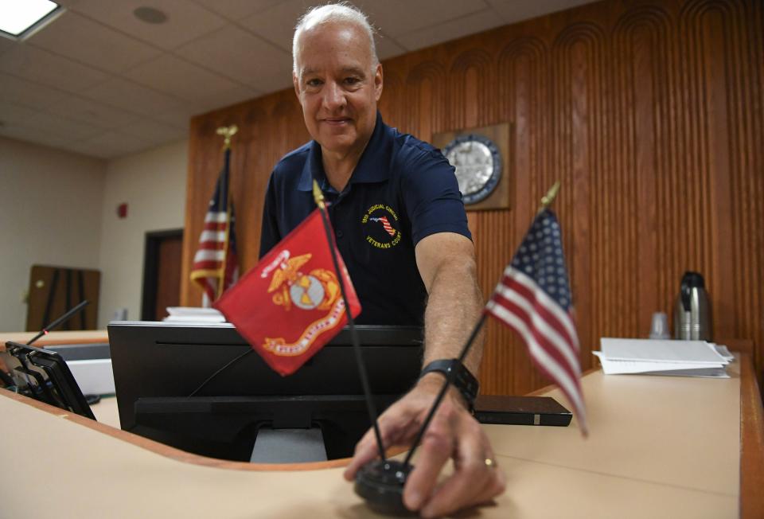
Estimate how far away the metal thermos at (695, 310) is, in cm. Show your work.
Edge pixels: (693, 270), (693, 340)
Physical size parallel to the image plane ~ 34.0 cm
Apparent size = 340 - 270 = 70 px
Focal length ~ 510 px
Distance from the camera = focal length * physical size / apparent size = 510 * 34.0 / 70 = 247.7 cm
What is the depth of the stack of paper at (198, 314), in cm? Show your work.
Edge pixels: (163, 319), (225, 321)
Physical size parallel to the image plane ~ 36.3 cm
Apparent size = sqrt((225 - 163)**2 + (321 - 319)**2) = 62 px
Distance from the camera = focal length * physical size / apparent size = 510 * 36.3 / 62 = 298.6 cm
